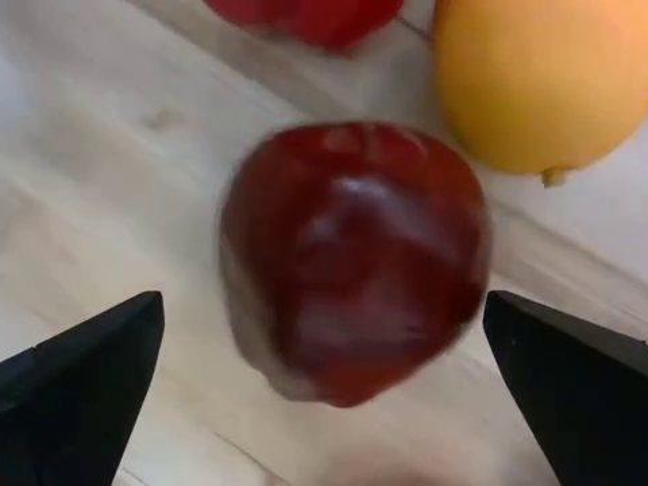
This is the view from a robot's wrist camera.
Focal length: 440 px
| sensor-to-yellow fruit at <546, 74> distance | 10.7 centimeters |
| sensor-to-point <639, 463> distance | 7.1 centimeters |
| sensor-to-point <604, 99> distance | 10.8 centimeters |
| sensor-to-point <0, 46> distance | 16.7 centimeters |
